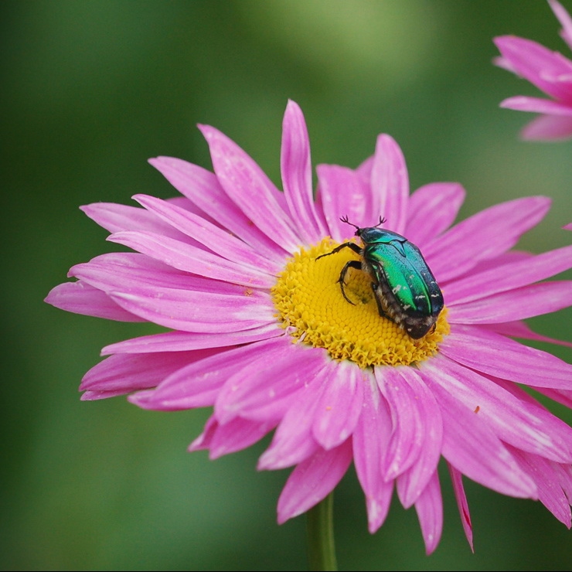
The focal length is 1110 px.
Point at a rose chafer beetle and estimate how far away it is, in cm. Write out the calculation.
Position in the image: (396, 278)
Opposite edges: (345, 216), (433, 331)
Span in the image = sqrt((433 - 345)**2 + (331 - 216)**2) = 145 px
True span ~ 2.0 cm
Distance = focal length * true span / span in the image = 1110 * 2.0 / 145 = 15.3 cm
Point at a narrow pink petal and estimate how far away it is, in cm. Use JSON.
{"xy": [521, 363], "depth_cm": 14.7}
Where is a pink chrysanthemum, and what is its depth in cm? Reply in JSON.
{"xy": [336, 345], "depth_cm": 14.9}
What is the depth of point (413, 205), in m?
0.18
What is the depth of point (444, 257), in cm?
16.8
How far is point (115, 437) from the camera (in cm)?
20.5
